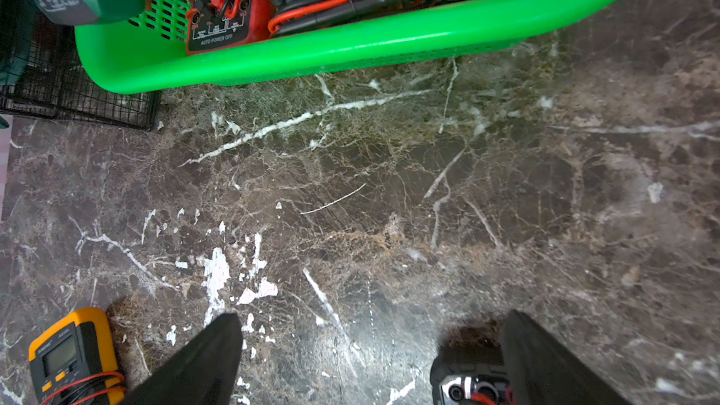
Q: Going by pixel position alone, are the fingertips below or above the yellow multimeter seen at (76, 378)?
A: Above.
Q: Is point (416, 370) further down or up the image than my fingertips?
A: Down.
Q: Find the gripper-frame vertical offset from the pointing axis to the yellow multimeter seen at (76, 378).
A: 8.6 in down.
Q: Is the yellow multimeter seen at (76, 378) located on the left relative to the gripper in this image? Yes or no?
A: yes
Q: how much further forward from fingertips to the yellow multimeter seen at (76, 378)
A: Approx. 4.1 in.
